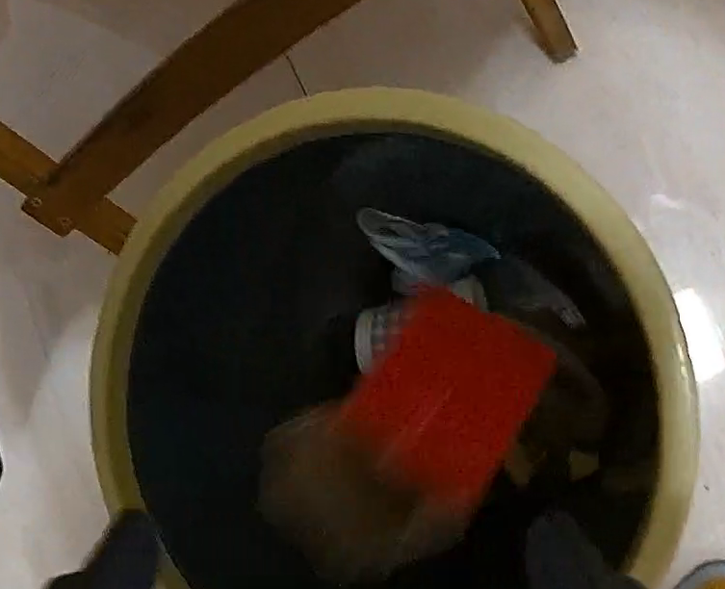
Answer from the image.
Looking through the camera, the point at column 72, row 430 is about 0.60 m away.
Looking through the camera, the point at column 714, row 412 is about 0.34 m away.
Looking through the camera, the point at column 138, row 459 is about 0.24 m away.
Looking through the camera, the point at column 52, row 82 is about 0.66 m away.
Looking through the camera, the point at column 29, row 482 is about 0.64 m away.
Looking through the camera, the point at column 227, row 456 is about 0.29 m away.
